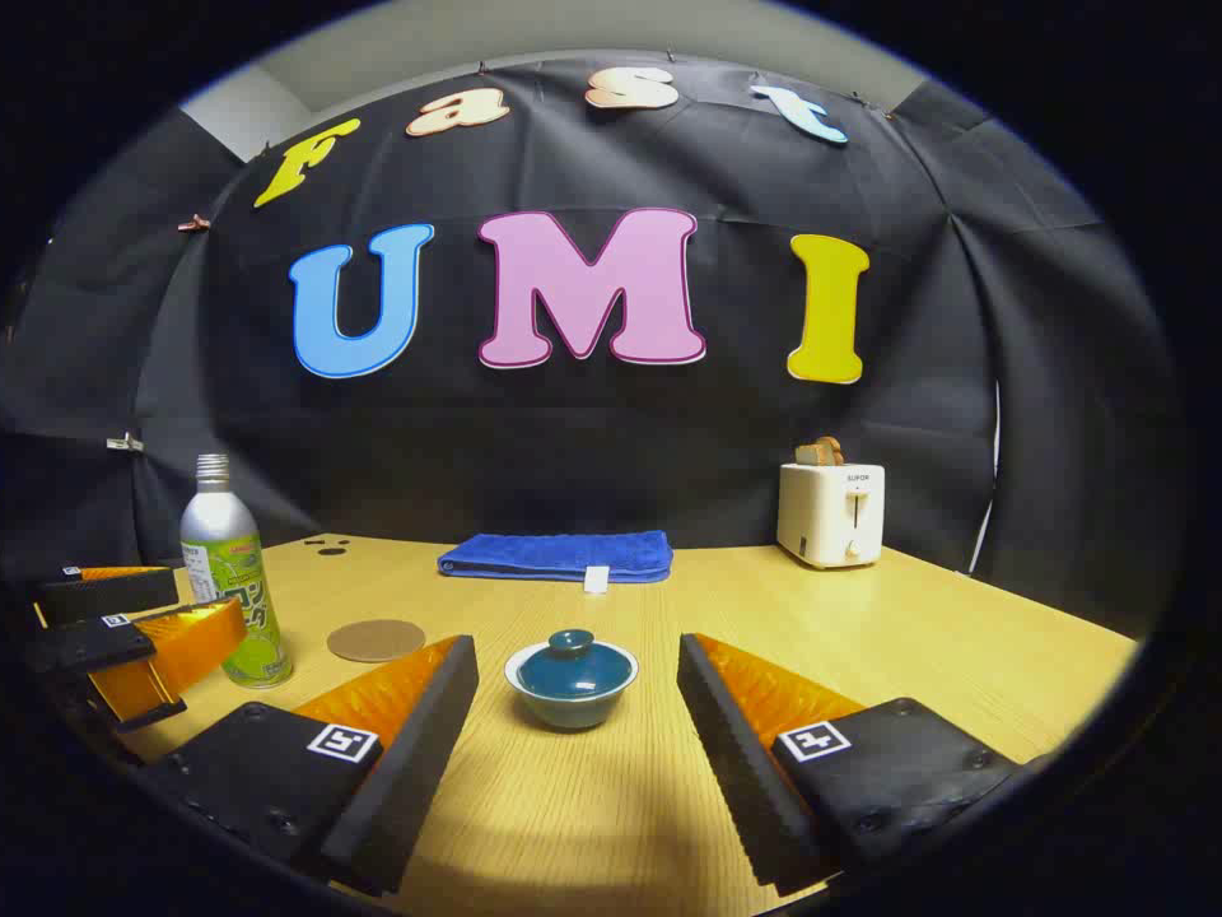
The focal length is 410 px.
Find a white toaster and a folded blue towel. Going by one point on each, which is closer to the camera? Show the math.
White toaster: pixel (831, 512), depth ≈ 48.0 cm
Folded blue towel: pixel (560, 557), depth ≈ 60.7 cm
Compare the depths: 48.0 < 60.7
Answer: white toaster
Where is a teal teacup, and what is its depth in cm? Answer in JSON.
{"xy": [572, 683], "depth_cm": 20.4}
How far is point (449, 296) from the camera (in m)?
0.63
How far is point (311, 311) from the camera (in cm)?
62.5
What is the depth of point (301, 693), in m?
0.21
